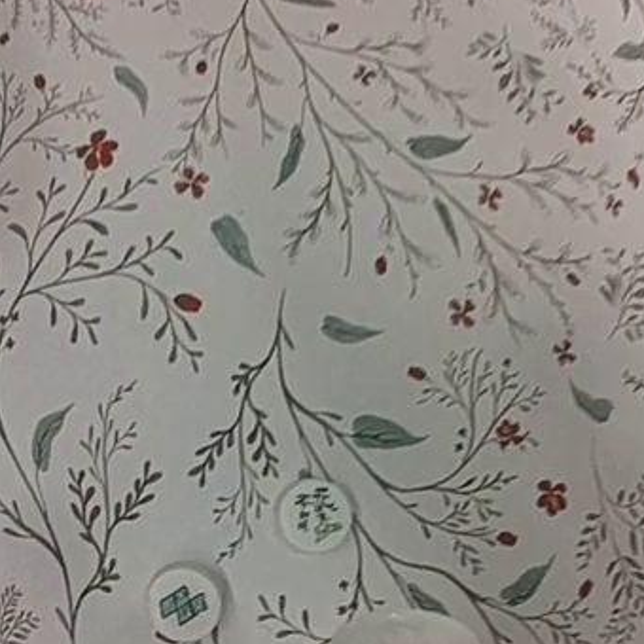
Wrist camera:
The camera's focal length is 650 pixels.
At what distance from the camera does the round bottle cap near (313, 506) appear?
24 cm.
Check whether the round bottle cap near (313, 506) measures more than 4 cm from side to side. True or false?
False.
